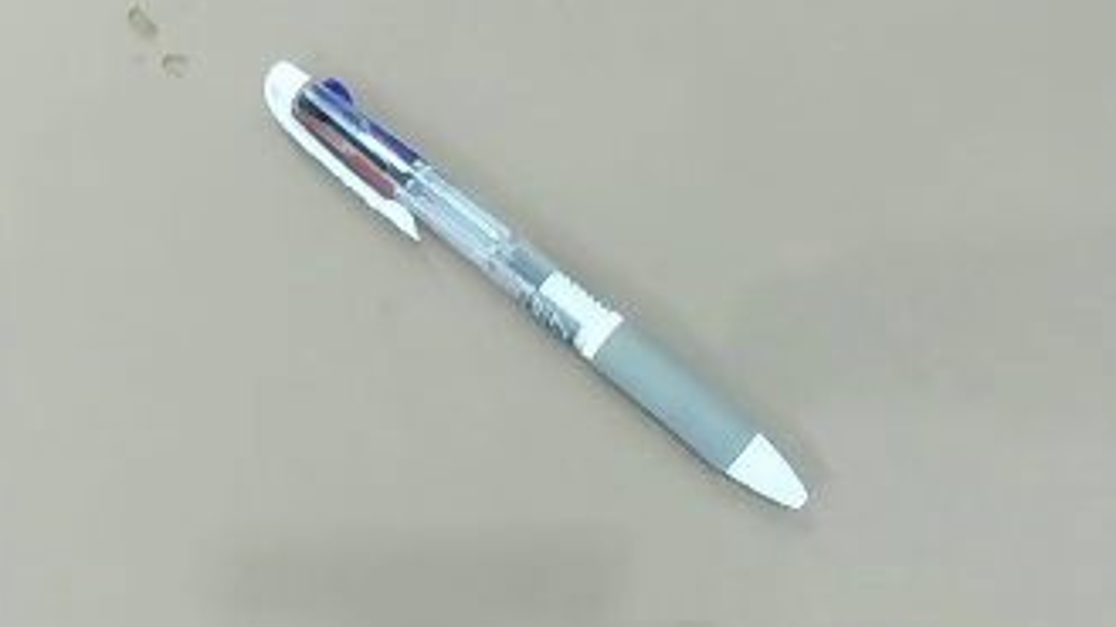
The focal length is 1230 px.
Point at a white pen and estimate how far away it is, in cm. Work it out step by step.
Location: (530, 286)
Opposite edges: (269, 73), (794, 507)
Span in the image = sqrt((794 - 269)^2 + (507 - 73)^2) = 681 px
Real span ≈ 14.1 cm
Depth = focal length * real span / span in the image = 1230 * 14.1 / 681 = 25.5 cm
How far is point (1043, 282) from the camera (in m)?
0.236
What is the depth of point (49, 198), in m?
0.269
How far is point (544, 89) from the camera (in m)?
0.255
